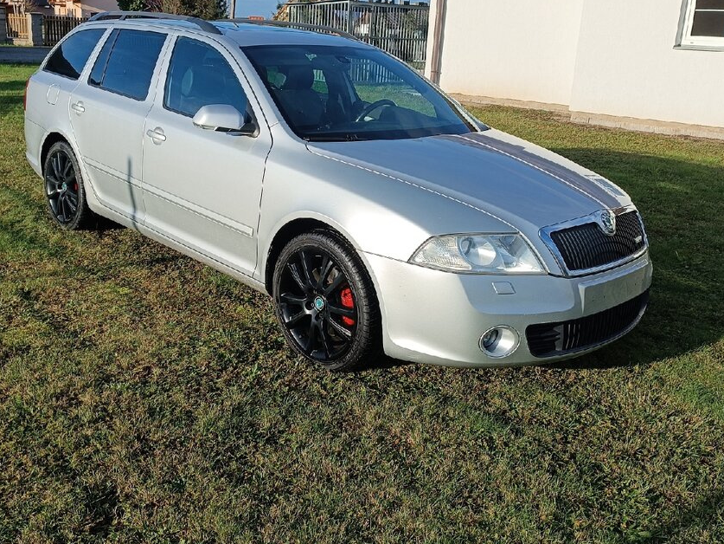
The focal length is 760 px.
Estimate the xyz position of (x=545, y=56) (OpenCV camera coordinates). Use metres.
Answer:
(3.36, -3.95, 13.84)

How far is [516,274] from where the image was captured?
3.33 meters

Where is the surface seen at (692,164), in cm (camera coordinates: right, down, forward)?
(388, -127, 903)

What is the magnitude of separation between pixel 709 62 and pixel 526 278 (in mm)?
9227

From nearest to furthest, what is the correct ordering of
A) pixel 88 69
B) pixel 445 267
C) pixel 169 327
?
pixel 445 267
pixel 169 327
pixel 88 69

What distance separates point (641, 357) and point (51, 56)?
484 centimetres

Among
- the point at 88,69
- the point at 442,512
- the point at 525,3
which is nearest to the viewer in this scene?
the point at 442,512

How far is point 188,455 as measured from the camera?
2978mm

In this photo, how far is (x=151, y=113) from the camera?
4561 millimetres

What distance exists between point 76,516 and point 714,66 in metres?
10.9

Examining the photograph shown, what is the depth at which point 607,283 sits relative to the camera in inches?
140

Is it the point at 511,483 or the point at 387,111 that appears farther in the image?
the point at 387,111

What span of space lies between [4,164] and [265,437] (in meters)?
5.88

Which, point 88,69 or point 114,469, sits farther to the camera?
point 88,69

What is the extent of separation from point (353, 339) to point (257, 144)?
1179mm

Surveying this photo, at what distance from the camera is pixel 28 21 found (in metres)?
29.6

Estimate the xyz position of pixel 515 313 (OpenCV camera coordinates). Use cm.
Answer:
(66, 17, 331)

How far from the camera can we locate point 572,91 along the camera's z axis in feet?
41.5

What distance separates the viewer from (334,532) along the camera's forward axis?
2626mm

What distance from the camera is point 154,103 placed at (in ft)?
15.0

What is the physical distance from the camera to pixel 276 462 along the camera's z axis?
299 cm

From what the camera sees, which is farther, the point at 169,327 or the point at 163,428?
the point at 169,327

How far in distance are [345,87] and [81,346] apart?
6.95 ft
